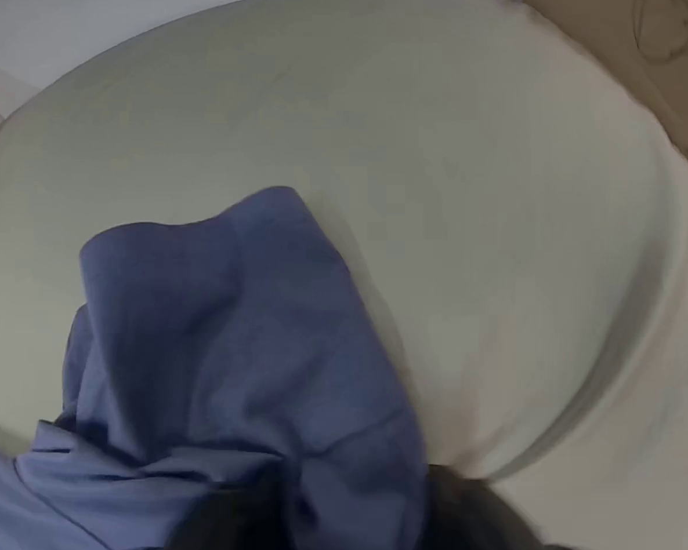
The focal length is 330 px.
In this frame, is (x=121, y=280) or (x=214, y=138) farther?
(x=214, y=138)

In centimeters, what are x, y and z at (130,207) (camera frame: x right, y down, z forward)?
(-12.6, -4.5, 17.0)

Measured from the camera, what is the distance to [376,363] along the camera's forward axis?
0.348ft

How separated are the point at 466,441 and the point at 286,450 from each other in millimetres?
60

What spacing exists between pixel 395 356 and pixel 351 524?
5.7 cm

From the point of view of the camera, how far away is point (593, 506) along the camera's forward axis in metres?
0.075

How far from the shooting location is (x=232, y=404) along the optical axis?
10.2 centimetres

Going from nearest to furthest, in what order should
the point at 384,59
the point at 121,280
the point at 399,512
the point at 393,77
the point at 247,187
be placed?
the point at 399,512 < the point at 121,280 < the point at 247,187 < the point at 393,77 < the point at 384,59

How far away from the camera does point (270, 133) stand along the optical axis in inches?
7.47

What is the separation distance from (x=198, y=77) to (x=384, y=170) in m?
0.237

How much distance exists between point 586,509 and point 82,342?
0.212 m

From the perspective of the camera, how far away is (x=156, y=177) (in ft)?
0.597

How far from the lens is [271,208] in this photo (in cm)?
13.5

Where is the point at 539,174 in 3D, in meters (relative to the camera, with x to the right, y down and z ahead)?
(0.105, -0.059, 0.158)

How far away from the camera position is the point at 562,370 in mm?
103

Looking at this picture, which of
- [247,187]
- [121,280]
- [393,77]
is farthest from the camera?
[393,77]

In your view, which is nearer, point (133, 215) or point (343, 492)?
point (343, 492)

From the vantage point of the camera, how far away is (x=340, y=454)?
3.63 inches

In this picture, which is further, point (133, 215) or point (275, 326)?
point (133, 215)

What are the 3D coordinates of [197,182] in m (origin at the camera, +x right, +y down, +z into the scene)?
(-0.081, -0.054, 0.172)

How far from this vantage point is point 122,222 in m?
0.164

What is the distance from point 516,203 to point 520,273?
4.2 cm

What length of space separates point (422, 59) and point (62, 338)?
31.7cm
